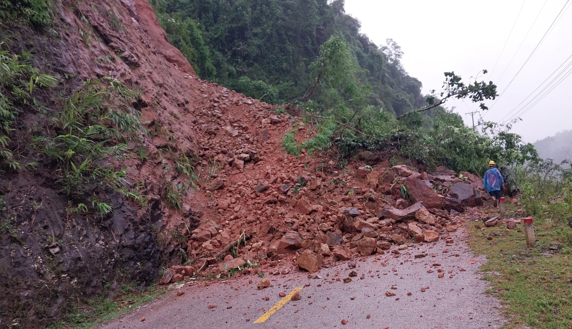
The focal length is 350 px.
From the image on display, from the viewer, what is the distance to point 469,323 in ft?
9.50

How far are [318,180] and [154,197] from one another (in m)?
3.44

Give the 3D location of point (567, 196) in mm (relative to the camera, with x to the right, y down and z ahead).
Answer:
(4621, 533, 5762)

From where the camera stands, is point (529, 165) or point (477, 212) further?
point (529, 165)

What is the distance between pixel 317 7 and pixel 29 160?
21273mm

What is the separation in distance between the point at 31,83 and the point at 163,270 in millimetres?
3400

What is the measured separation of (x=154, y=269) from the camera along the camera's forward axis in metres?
5.51

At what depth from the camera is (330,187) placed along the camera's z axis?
7777mm

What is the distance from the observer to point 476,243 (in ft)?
17.1

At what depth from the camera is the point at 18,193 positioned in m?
4.46

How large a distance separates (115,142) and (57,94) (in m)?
1.11

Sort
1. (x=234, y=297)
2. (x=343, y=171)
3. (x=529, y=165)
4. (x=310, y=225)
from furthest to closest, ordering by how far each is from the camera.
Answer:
1. (x=529, y=165)
2. (x=343, y=171)
3. (x=310, y=225)
4. (x=234, y=297)

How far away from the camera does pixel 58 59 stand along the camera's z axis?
603 centimetres

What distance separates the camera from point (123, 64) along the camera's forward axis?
8281 millimetres

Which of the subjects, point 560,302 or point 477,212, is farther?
point 477,212

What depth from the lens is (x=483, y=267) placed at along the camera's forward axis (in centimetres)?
414

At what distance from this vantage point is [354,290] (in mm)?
4137

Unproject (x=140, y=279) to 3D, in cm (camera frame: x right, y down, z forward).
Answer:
(-217, 170, 523)

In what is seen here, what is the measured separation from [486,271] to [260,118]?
7658 millimetres

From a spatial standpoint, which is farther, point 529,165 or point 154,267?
point 529,165

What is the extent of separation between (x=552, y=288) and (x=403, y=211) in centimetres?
347

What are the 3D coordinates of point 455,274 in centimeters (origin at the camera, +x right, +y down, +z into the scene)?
(198, 128, 411)

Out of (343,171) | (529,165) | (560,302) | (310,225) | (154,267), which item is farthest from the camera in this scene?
(529,165)
